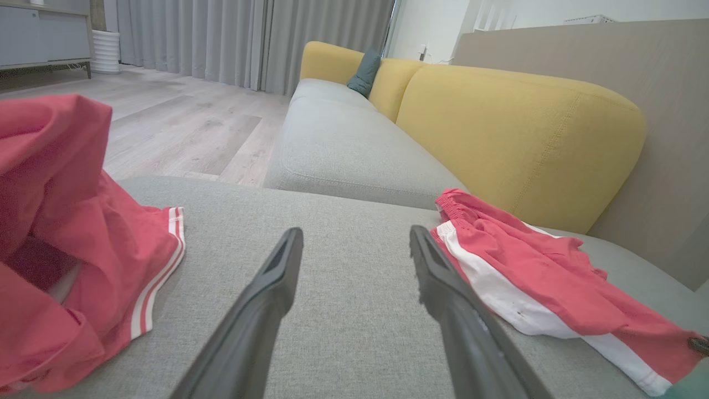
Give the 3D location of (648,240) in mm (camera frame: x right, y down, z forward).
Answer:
(732, 73, 637)

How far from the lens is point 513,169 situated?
686 millimetres

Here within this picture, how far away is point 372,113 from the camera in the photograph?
1.46 meters

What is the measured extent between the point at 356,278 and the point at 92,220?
0.720ft

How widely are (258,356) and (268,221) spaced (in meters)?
0.30

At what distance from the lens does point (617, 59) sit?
29.59 inches

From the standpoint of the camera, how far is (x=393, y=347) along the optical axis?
228mm

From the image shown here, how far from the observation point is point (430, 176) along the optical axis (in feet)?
2.42

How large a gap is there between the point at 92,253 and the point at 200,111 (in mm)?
2260

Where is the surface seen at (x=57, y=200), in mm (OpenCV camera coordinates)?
(-191, -7, 164)

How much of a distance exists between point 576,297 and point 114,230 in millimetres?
415

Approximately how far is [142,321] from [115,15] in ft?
13.86

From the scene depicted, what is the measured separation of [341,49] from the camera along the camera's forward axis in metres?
2.56

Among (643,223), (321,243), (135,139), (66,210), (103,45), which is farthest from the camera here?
(103,45)

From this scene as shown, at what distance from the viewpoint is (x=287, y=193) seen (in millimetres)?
451

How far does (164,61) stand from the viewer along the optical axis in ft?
10.15

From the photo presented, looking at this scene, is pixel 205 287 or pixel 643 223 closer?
pixel 205 287

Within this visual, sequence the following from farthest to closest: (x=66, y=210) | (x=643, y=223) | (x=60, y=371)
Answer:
(x=643, y=223) > (x=66, y=210) > (x=60, y=371)

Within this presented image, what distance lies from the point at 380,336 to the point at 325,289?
0.07m

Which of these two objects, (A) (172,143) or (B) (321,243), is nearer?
(B) (321,243)

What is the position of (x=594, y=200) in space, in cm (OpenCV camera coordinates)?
(62.4, -2.8, 68.4)

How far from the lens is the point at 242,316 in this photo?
0.07 m

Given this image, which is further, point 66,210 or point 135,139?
point 135,139
